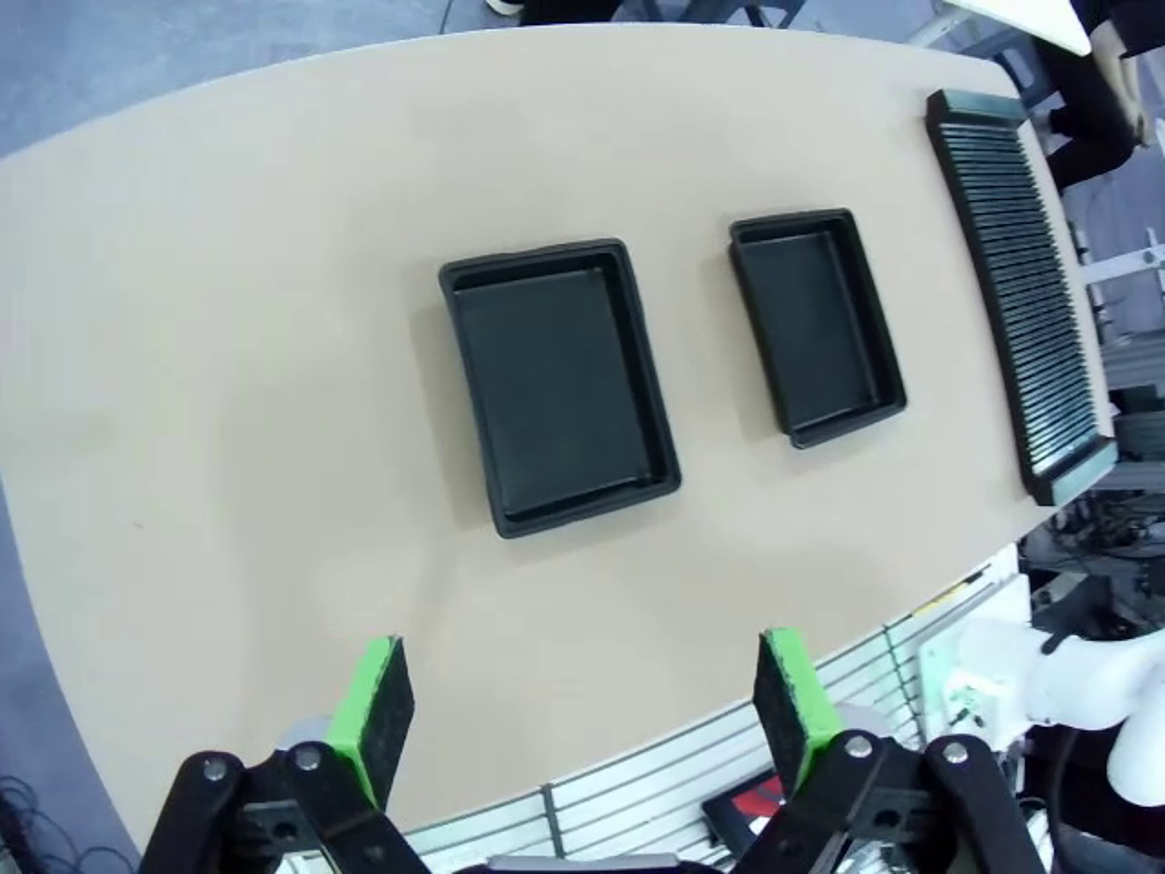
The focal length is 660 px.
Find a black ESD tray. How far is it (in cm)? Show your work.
Position in the image: (548, 319)
Opposite edges: (529, 252), (591, 515)
Apparent size = √((591 - 529)² + (515 - 252)²) = 270 px
Physical size ≈ 18.8 cm
Depth = focal length × physical size / apparent size = 660 × 18.8 / 270 = 46.0 cm
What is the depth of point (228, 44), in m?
1.159
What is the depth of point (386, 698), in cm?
12.6
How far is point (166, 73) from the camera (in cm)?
111.1
